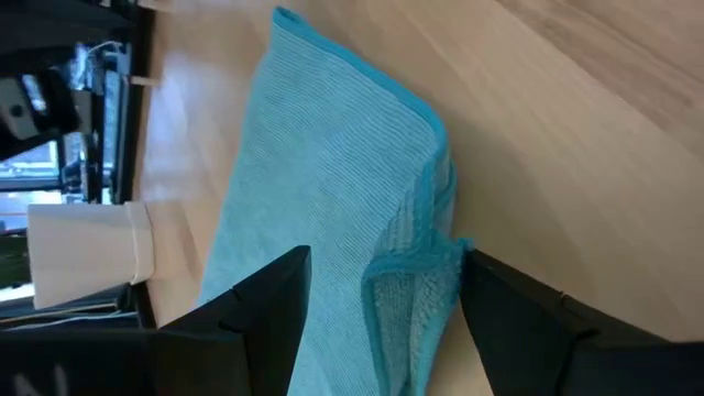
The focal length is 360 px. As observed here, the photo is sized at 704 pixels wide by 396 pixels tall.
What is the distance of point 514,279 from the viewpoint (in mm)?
79

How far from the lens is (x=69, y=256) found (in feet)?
1.524

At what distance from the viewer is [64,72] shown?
213 millimetres

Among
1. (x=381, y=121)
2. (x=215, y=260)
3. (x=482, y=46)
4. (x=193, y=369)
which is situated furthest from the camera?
(x=215, y=260)

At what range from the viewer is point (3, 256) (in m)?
0.446

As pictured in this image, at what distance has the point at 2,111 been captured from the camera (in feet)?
0.585

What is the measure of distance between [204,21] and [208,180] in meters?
0.140

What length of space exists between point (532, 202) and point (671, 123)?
3.8 centimetres

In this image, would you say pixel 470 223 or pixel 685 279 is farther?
pixel 470 223

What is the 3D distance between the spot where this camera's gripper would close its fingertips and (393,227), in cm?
3.3

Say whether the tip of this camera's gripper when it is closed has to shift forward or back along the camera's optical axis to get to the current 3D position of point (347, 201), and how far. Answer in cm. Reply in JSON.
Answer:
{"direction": "forward", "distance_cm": 6.0}

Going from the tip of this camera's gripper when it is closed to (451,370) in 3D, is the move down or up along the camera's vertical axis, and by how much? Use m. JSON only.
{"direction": "down", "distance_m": 0.045}

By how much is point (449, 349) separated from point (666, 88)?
4.11 inches

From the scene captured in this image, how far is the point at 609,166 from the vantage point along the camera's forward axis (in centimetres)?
9.2

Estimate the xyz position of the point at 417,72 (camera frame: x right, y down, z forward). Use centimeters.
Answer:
(2.4, -5.0, 13.9)

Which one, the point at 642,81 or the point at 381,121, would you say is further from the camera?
the point at 381,121

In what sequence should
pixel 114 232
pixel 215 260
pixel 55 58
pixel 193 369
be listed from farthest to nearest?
1. pixel 114 232
2. pixel 215 260
3. pixel 55 58
4. pixel 193 369

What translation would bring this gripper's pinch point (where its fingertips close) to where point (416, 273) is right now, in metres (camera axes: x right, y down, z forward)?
(0.012, 0.007, 0.020)

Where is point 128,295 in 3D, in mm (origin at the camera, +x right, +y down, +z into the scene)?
(-383, 159, 595)

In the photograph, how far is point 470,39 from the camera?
0.120 metres

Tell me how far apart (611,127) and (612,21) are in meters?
0.027

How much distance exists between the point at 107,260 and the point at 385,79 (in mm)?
520

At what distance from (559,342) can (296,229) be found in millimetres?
160

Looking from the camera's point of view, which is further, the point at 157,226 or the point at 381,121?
the point at 157,226

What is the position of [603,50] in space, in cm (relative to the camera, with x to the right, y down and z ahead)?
(6.5, -3.9, 9.2)

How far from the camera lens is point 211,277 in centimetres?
30.9

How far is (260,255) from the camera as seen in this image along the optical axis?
0.243m
